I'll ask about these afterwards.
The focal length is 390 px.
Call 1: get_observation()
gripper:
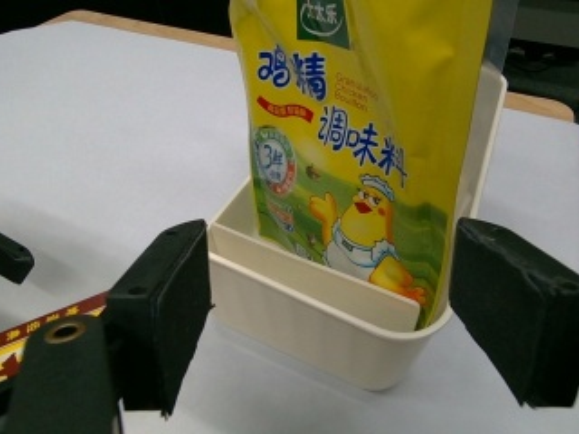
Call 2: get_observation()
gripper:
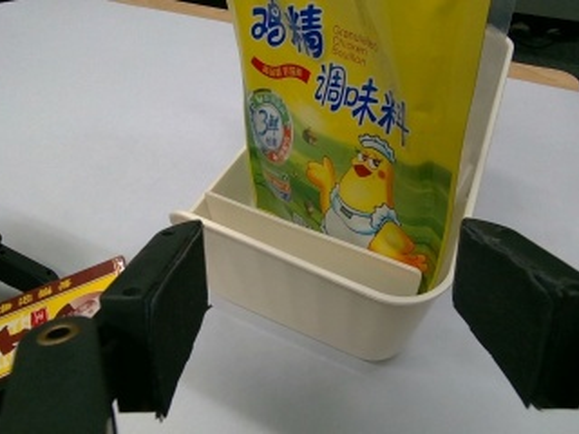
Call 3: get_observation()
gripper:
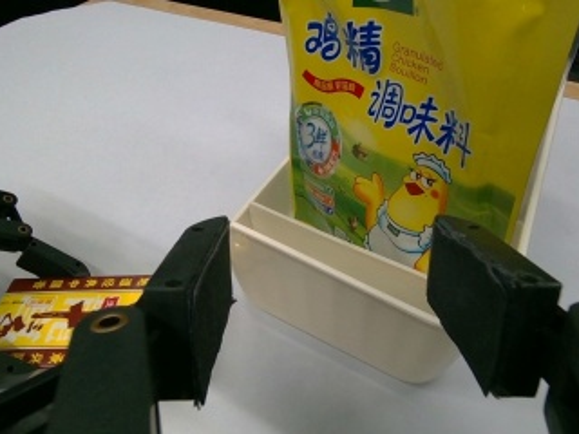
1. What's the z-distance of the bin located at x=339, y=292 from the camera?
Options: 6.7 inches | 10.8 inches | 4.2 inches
6.7 inches
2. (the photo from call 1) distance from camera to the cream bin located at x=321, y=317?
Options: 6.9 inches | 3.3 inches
6.9 inches
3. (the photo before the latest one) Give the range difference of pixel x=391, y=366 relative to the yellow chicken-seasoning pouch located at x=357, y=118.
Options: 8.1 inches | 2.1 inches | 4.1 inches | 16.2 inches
2.1 inches
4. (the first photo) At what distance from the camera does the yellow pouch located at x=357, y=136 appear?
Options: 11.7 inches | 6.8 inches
6.8 inches
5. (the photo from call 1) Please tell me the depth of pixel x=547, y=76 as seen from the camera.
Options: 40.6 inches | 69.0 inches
69.0 inches
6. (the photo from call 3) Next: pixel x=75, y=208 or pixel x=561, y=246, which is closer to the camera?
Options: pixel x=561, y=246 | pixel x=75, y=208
pixel x=561, y=246
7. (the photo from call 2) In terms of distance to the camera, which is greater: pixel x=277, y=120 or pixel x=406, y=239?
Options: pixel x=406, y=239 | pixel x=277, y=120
pixel x=277, y=120
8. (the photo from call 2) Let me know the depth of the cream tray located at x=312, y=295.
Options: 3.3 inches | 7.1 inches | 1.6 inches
7.1 inches
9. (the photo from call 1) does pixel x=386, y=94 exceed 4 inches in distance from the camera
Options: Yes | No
Yes
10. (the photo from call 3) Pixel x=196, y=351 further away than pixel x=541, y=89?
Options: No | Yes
No
